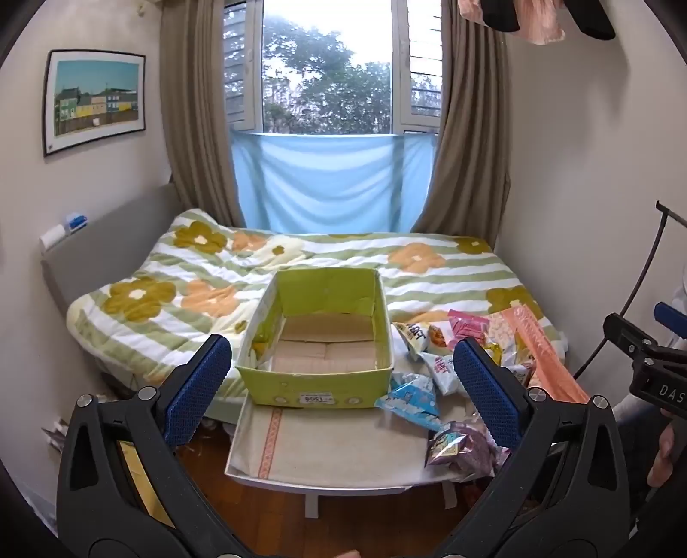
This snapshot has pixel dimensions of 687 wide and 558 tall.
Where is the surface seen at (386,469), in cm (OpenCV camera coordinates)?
(6.9, 32.5, 32.6)

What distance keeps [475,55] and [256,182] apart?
5.847 ft

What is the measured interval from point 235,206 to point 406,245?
3.644ft

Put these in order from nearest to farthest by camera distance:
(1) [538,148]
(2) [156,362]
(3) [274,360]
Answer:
(3) [274,360] < (2) [156,362] < (1) [538,148]

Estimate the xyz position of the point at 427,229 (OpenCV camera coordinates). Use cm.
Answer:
(57.0, -24.2, 173.2)

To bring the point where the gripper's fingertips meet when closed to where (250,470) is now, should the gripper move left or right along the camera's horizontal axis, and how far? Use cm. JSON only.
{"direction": "left", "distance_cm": 15.1}

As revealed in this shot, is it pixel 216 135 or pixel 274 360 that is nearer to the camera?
pixel 274 360

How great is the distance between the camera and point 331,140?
154.9 cm

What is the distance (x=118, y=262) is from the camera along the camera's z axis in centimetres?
92.5

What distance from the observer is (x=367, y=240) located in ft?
4.88

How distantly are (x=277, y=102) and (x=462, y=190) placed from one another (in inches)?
53.93

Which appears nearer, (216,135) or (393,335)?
(393,335)

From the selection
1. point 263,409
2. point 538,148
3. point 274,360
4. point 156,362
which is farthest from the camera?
point 538,148

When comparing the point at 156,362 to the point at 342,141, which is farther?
the point at 342,141

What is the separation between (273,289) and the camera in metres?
0.62

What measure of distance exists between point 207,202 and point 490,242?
1950 millimetres

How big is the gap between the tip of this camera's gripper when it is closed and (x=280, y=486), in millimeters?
359

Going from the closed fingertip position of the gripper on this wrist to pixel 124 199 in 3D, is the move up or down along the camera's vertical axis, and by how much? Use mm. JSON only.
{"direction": "up", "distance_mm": 383}

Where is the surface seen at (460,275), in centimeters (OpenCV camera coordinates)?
(55.4, 4.6, 117.7)

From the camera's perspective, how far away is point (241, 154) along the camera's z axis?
156.4 centimetres

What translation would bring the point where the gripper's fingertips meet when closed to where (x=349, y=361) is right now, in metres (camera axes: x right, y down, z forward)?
(0.013, 0.174, 0.420)

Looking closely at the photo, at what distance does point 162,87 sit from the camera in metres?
1.14

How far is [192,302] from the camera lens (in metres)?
0.97

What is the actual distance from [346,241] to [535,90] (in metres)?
1.50

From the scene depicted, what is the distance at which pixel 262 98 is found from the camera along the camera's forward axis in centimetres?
146.9

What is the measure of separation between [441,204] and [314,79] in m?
1.20

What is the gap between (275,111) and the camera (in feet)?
4.99
